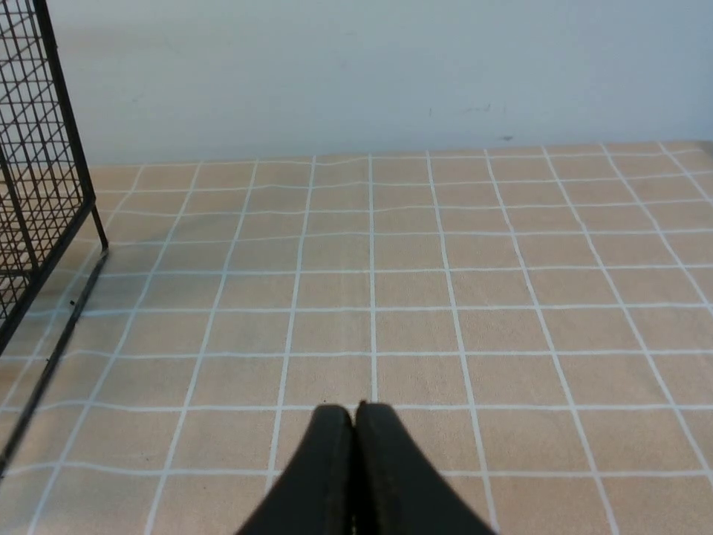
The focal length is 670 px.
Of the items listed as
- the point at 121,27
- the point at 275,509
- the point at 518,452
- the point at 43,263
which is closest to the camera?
the point at 275,509

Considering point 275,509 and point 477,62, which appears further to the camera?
point 477,62

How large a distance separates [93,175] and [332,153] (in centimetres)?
21.2

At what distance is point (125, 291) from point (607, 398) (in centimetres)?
30.1

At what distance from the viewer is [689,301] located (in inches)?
15.91

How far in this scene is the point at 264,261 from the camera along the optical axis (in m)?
0.46

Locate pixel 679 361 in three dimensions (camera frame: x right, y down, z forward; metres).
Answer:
(0.170, 0.050, 0.363)

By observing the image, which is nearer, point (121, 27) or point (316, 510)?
point (316, 510)

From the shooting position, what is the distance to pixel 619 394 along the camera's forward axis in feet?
1.13

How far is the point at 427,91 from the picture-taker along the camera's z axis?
1.876ft

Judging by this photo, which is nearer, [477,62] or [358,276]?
[358,276]

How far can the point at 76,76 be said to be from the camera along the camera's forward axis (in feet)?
1.83

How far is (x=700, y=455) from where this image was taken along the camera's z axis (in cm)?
31.1

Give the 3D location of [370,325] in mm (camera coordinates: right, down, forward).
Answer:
(8, 35, 400)

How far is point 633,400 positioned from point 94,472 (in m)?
0.27

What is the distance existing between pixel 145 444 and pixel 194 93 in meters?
0.34

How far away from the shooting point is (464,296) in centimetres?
41.9

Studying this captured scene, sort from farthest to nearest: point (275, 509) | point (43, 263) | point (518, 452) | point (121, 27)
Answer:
point (121, 27), point (43, 263), point (518, 452), point (275, 509)

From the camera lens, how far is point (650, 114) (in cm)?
58.6

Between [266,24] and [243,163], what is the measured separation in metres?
0.12

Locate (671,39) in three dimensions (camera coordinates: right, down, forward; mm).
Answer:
(248, -180, 549)

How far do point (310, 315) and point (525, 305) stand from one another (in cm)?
13.0

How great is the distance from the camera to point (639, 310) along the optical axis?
0.40 m
